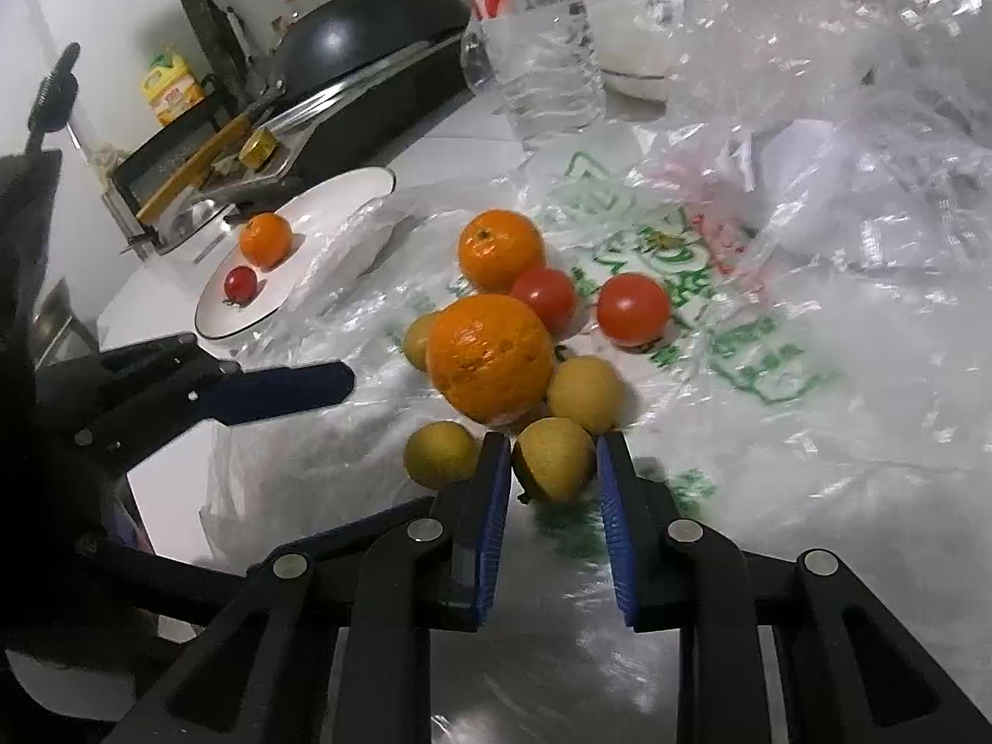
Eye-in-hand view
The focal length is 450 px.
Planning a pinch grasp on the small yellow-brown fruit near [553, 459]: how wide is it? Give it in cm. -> 2.3 cm
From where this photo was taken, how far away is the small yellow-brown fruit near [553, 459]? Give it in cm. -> 11.6 cm
